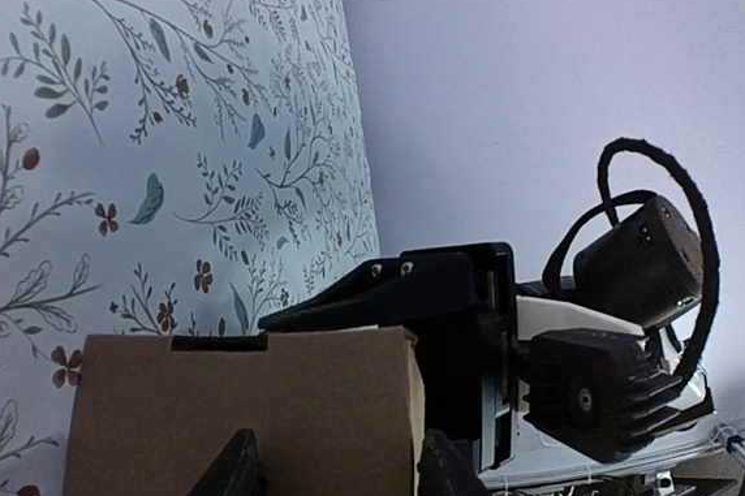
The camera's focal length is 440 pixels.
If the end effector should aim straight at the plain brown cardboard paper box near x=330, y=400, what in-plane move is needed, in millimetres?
left 2 millimeters, up 7 millimeters
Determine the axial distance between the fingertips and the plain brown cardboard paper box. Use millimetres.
10 millimeters
